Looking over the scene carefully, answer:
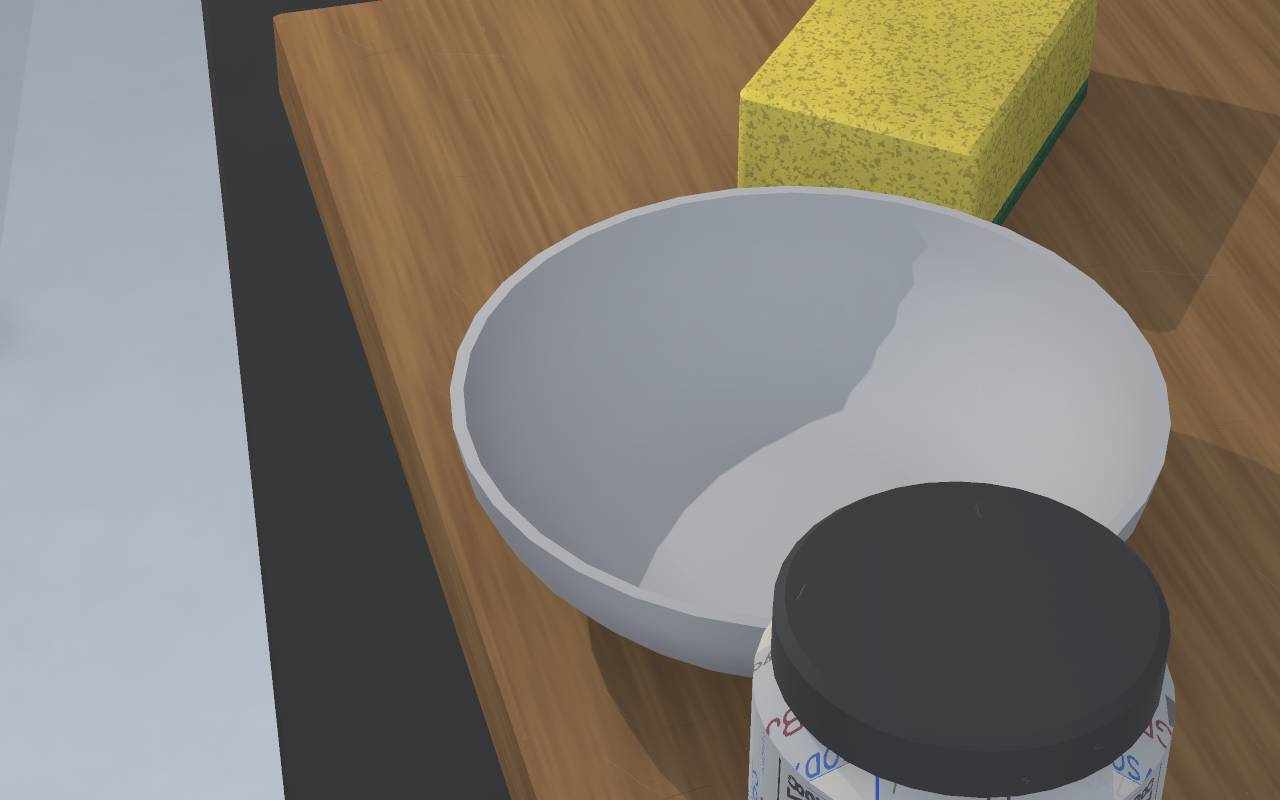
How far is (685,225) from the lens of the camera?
0.693 m

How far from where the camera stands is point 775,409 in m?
0.693

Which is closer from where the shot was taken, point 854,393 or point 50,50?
point 854,393

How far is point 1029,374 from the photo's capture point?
677mm

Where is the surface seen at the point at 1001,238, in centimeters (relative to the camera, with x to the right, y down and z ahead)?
(8.6, -3.9, 68.1)

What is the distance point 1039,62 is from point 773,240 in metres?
0.103

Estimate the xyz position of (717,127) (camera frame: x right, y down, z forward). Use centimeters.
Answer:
(2.2, -7.6, 80.0)

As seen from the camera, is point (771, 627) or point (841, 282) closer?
point (771, 627)

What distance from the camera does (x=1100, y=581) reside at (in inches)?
19.90

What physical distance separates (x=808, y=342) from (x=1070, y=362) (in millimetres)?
67

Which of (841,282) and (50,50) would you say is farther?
(50,50)

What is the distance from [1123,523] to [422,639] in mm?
581

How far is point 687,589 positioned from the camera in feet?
2.107

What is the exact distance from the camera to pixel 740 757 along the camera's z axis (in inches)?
23.89

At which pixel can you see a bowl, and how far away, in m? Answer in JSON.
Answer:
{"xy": [783, 395], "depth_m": 0.695}

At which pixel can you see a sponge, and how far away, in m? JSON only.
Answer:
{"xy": [918, 99], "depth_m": 0.736}

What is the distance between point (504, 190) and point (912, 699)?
0.323 meters

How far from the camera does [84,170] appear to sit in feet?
6.780

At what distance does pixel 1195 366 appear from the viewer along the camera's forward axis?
715 millimetres
